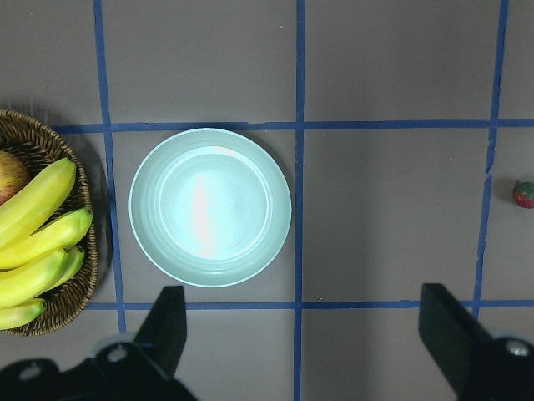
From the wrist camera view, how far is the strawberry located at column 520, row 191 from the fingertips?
17.1 inches
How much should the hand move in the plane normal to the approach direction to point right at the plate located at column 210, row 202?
left 3.9 inches / down 1.4 inches
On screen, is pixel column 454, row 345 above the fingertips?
no
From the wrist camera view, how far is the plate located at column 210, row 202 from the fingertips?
13.7 inches
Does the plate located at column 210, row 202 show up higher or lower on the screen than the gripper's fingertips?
higher
